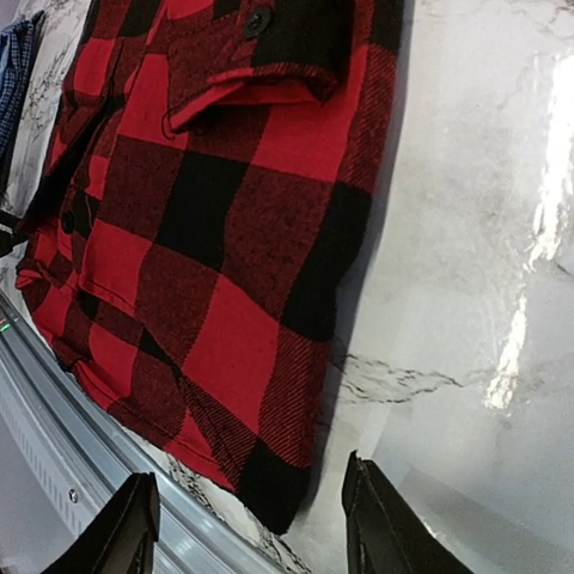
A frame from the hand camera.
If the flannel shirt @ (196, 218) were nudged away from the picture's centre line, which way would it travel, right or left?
left

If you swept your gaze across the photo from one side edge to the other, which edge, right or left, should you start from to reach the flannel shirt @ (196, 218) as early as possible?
left

